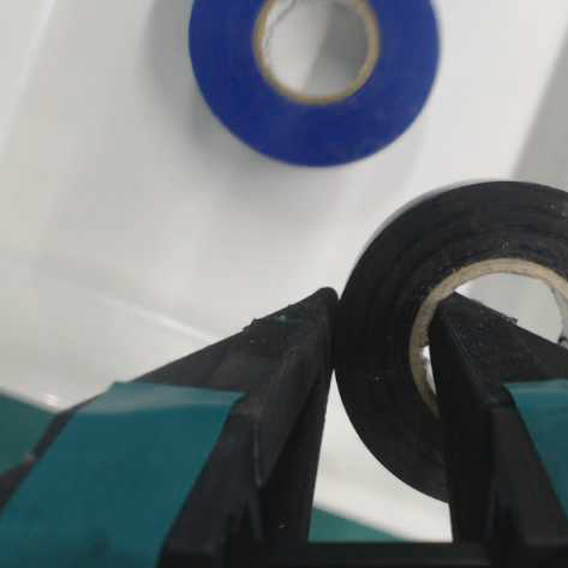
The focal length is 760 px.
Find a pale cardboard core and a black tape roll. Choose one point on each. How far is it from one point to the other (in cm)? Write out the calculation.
Pale cardboard core: at (316, 47), depth ≈ 23.7 cm
Black tape roll: at (526, 228), depth ≈ 13.7 cm
Gap in the image plane ≈ 7.8 cm
Depth gap = 23.7 − 13.7 = 10.0 cm
Distance = √(gap in the image plane² + depth gap²) = √(7.8² + 10.0²) = 12.7 cm
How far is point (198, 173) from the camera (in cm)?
24.7
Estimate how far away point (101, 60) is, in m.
0.241
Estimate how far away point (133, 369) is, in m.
0.248
